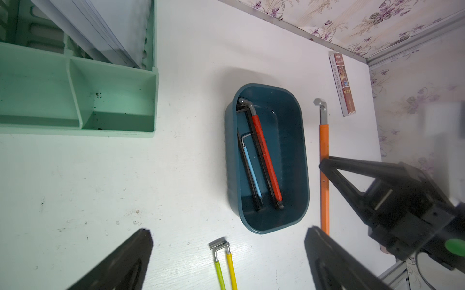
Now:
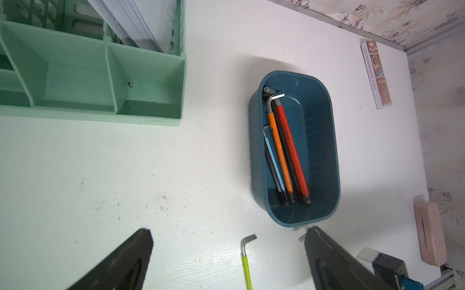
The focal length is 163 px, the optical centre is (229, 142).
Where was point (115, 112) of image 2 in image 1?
[81, 127]
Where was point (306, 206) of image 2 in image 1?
[279, 211]
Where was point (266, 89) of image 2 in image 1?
[241, 100]
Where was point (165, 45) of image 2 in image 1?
[137, 54]
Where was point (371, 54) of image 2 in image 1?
[338, 66]
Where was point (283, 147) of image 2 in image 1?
[258, 155]
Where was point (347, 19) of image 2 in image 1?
[318, 32]
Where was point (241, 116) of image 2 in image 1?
[217, 125]
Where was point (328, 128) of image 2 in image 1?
[299, 137]
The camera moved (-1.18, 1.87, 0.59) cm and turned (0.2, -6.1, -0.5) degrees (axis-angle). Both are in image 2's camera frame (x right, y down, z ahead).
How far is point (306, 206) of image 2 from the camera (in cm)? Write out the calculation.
Match in image 1: (279, 211)
Lens distortion: small
With the camera's turn undone = (279, 211) rotated by (-0.2, 6.1, 0.5) degrees = (298, 215)
Parallax in y = 215 - 206 = 9 px, too small to triangulate
Estimated depth ≈ 32.7 cm
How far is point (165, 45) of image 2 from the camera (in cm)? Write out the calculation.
Match in image 1: (137, 54)
Lens distortion: small, but non-square pixels can throw off triangulation
Estimated depth ≈ 26.5 cm
